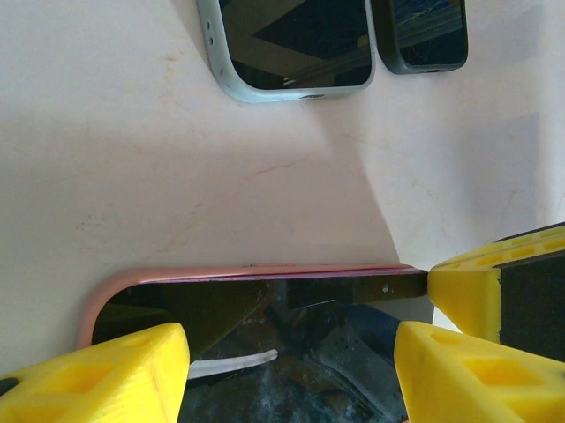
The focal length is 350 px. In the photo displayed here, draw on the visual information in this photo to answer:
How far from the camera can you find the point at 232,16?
106mm

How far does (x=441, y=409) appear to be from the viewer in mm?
67

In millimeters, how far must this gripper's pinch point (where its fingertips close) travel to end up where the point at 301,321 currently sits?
35

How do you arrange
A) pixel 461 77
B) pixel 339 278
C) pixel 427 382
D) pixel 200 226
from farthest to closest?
pixel 461 77, pixel 339 278, pixel 200 226, pixel 427 382

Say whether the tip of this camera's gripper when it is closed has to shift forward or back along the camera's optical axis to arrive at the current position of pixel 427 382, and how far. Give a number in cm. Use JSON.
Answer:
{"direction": "back", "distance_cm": 2.1}

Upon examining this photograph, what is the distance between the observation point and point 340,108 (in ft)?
0.490

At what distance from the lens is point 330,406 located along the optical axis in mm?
139

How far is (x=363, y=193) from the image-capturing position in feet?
0.521

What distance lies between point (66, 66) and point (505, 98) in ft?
0.923

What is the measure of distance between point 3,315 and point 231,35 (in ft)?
0.317

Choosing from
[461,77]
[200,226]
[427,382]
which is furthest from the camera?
[461,77]

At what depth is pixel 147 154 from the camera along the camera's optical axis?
0.101m

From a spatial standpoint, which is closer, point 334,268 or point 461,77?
point 334,268

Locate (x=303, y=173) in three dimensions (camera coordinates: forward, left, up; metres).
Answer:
(0.137, -0.008, 0.015)

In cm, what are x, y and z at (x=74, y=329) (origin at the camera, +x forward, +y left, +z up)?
(9.0, 5.4, -3.1)

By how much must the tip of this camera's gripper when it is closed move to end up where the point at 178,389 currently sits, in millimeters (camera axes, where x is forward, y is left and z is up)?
(-4, 28, -11)

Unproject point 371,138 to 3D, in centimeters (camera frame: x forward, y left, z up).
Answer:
(16.2, -4.1, 3.4)

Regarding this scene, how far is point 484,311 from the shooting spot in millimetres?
126

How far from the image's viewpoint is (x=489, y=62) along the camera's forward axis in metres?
0.238

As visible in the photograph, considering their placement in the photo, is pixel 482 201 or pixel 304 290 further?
pixel 482 201

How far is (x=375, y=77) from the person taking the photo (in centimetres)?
16.4

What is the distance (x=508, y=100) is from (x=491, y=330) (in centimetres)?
20.7

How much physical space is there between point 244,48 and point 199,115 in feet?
0.084

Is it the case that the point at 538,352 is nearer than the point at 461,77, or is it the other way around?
the point at 538,352

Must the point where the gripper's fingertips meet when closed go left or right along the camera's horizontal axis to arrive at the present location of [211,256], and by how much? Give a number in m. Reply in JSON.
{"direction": "left", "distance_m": 0.025}

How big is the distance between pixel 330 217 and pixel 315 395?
0.232 feet

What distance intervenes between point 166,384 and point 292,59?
0.106 metres
